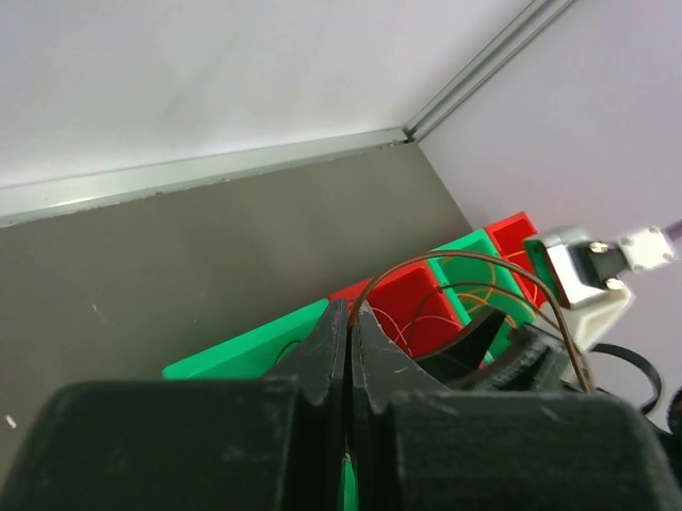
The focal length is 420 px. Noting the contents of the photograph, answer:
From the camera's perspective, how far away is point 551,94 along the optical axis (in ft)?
1.739

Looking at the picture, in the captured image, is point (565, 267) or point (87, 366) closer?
point (565, 267)

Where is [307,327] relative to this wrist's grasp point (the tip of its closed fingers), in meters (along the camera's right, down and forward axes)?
(-0.028, 0.030, 0.137)

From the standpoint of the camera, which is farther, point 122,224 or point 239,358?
point 122,224

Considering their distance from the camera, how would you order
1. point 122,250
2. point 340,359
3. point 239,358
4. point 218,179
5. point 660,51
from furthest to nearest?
point 660,51 > point 218,179 > point 122,250 > point 239,358 > point 340,359

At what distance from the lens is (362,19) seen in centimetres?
35.4

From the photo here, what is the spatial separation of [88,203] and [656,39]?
586mm

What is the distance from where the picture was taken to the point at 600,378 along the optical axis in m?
0.575

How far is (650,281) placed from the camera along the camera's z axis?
51.8cm

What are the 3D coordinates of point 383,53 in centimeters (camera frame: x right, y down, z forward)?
(3.7, -20.7, 42.3)

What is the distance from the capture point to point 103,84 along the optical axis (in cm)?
26.6

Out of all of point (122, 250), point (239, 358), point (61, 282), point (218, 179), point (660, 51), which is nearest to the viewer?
point (239, 358)

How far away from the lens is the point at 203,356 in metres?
0.228

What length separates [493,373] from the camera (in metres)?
0.187

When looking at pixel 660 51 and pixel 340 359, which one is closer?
pixel 340 359

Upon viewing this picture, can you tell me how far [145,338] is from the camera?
11.43 inches

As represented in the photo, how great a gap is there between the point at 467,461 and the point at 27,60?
293mm

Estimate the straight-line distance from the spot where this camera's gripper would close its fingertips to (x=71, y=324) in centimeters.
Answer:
21.8

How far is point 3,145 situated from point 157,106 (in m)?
0.100

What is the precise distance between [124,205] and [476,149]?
48.3cm

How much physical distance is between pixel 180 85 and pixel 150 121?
41 millimetres

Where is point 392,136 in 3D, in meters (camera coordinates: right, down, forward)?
(0.069, -0.179, 0.623)

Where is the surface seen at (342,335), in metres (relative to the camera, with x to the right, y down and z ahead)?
(-0.001, 0.020, 0.106)

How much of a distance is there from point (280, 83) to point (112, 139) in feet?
0.487

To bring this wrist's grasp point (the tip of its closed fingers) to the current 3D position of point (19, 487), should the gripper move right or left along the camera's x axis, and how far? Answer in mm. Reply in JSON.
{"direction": "left", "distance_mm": 24}

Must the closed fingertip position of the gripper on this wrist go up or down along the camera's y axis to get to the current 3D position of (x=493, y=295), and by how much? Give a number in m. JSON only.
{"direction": "down", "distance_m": 0.025}

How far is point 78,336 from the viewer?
0.878 feet
